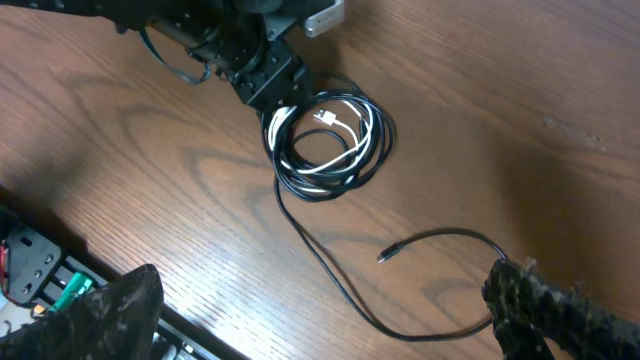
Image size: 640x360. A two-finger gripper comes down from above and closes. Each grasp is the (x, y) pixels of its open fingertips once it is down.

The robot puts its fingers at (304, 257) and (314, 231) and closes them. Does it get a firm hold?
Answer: Yes

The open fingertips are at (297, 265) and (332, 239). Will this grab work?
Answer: Yes

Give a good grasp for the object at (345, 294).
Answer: [[311, 266], [330, 252]]

